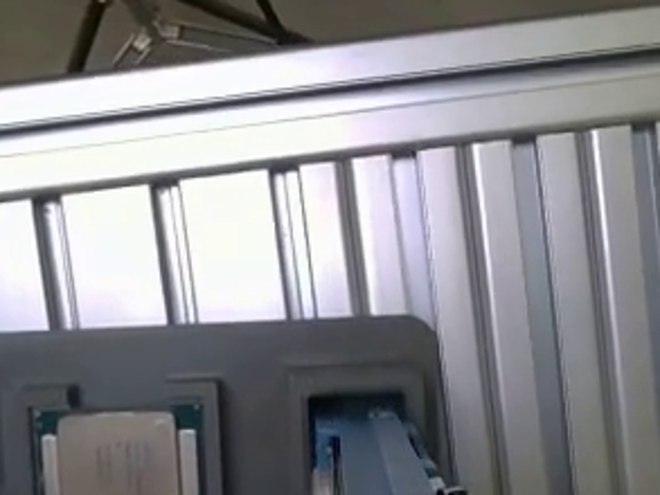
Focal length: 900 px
From where this photo was taken, how far away is the surface at (287, 361)?
A: 0.285 metres
B: 0.174 metres
A
Is the surface at (589, 340) less than 0.21 metres away from where the picture was taken?
A: Yes
B: No
B
distance from camera to the surface at (516, 455)?
A: 0.629 metres
B: 1.351 metres
C: 0.136 metres
D: 0.293 metres
D
How much distance separates the camera from the surface at (176, 183)?
A: 0.068 metres
B: 0.142 metres
C: 0.615 metres
D: 0.295 metres
D
How far is it from the surface at (176, 183) over to the surface at (75, 309)?
A: 0.053 metres
B: 0.106 metres
C: 0.211 metres
D: 0.421 metres
A
Let me know the depth of the surface at (413, 302).
A: 0.295 metres
B: 0.416 metres
A
The surface at (332, 262) is how far from the camera?
A: 0.151 metres
B: 0.295 metres
B
